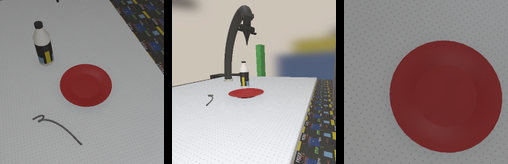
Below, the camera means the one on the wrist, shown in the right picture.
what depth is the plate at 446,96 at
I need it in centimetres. ~45.8 cm.
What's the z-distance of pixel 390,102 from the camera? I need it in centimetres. ~43.1 cm.
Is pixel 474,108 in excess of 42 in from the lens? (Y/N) N.
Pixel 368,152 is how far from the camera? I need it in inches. ~16.7 in.
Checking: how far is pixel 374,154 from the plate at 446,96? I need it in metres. ~0.157 m.
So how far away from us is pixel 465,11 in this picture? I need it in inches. ~20.2 in.
